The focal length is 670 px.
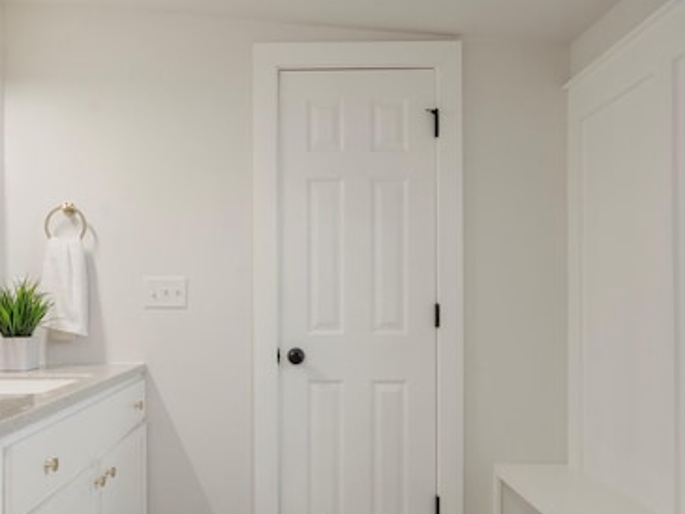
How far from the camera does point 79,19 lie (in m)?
2.58

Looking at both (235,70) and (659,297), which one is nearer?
(659,297)

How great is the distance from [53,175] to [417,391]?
1.65 metres

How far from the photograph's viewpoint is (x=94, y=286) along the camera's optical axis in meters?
2.53

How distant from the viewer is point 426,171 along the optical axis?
2654mm

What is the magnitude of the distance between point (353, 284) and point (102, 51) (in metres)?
1.33

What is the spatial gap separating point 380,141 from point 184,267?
0.90 m

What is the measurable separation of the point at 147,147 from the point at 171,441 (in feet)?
3.78

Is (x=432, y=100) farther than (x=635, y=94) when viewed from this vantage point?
Yes

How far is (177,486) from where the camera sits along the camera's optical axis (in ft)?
8.23

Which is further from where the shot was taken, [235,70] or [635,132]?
[235,70]

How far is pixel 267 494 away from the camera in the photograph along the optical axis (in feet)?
8.29

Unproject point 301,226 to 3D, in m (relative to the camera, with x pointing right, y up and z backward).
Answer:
(-0.17, 0.12, -2.61)

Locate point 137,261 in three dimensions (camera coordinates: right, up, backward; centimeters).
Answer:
(-80, -2, -255)

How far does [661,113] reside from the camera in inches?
79.4

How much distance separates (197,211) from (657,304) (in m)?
1.61

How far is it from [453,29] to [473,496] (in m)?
1.80

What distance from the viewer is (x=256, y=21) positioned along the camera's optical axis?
104 inches

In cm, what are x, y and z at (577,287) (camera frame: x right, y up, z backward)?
(87, -12, -258)

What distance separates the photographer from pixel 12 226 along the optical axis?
2510mm

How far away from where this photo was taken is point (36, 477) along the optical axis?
1417mm
